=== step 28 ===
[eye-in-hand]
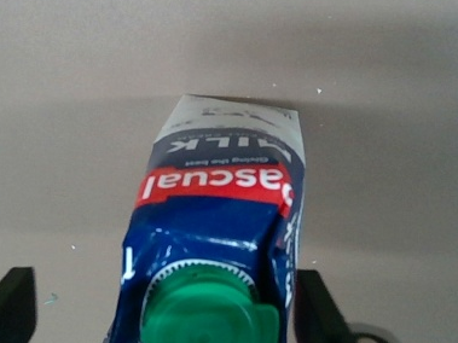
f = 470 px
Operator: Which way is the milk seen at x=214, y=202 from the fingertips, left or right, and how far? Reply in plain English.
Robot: Best guess: 16 millimetres right.
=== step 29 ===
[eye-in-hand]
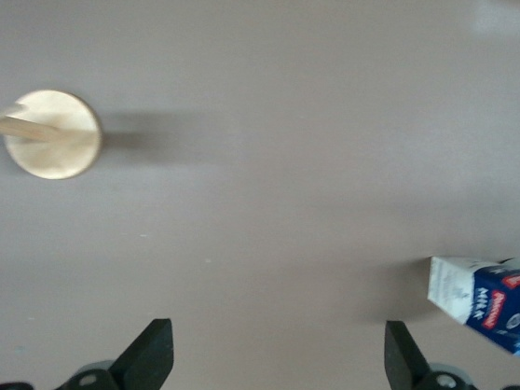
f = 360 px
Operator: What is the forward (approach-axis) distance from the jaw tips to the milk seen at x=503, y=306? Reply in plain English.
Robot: 254 millimetres more.
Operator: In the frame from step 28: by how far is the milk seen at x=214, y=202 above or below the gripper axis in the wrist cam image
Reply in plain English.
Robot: A correction of 42 millimetres up.
